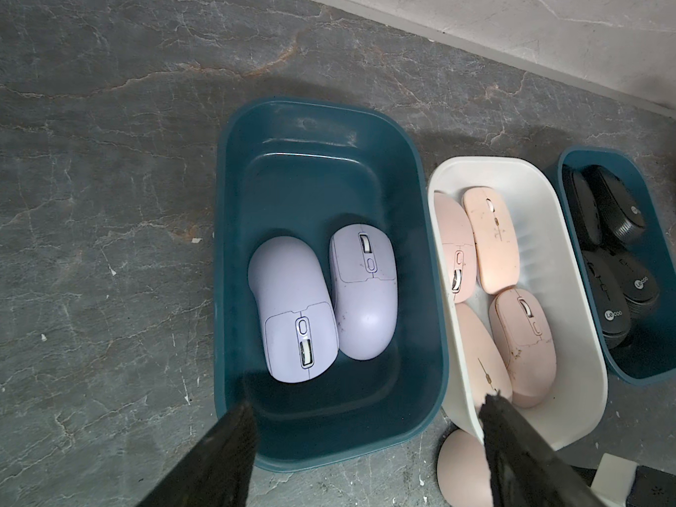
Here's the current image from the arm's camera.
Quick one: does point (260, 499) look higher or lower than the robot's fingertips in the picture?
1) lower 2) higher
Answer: 1
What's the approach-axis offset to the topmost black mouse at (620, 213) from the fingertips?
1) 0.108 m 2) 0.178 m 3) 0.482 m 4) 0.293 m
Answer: 4
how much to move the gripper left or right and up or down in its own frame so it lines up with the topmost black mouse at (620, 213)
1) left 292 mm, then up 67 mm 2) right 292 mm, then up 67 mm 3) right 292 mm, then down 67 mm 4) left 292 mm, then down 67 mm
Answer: 3
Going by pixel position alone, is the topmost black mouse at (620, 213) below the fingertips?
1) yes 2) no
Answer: 2
